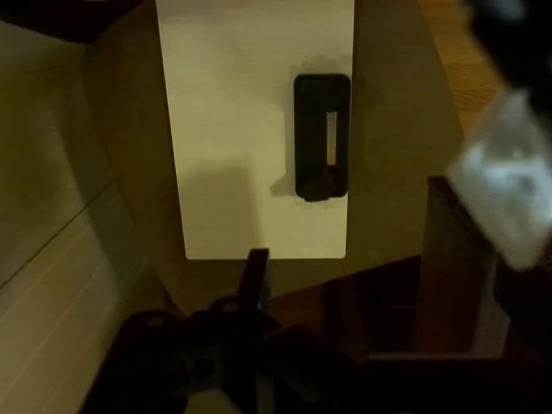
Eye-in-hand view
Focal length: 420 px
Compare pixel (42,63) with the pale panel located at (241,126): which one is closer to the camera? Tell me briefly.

The pale panel located at (241,126) is the nearer one.

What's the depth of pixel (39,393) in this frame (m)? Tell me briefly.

0.594 metres from the camera.

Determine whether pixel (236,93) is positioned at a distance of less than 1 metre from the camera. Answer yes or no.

yes

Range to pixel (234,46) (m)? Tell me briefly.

About 0.440 metres from the camera.

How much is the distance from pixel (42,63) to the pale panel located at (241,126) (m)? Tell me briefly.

roughly 0.337 metres

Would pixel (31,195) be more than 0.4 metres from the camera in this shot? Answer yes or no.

yes

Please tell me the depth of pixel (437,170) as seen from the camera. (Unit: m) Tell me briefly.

About 0.489 metres.

